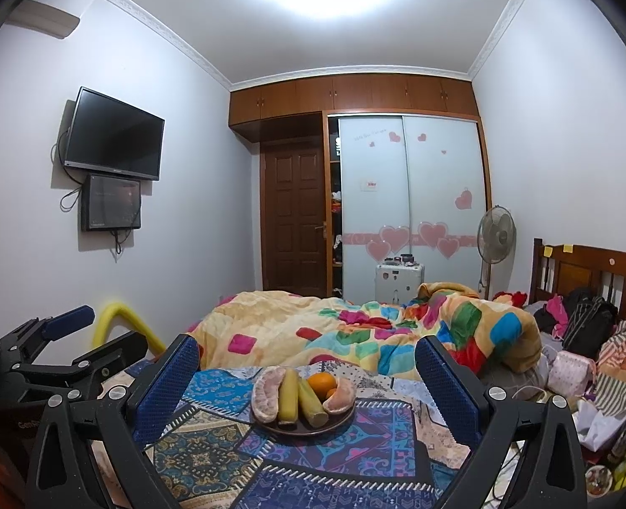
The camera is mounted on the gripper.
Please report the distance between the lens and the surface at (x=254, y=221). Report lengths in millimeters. 3099 mm
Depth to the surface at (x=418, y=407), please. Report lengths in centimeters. 43.7 cm
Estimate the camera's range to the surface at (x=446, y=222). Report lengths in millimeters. 2086 mm
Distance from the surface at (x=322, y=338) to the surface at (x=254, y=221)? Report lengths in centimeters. 250.6 cm
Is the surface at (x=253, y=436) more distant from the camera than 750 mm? no
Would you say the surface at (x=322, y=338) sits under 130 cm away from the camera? yes
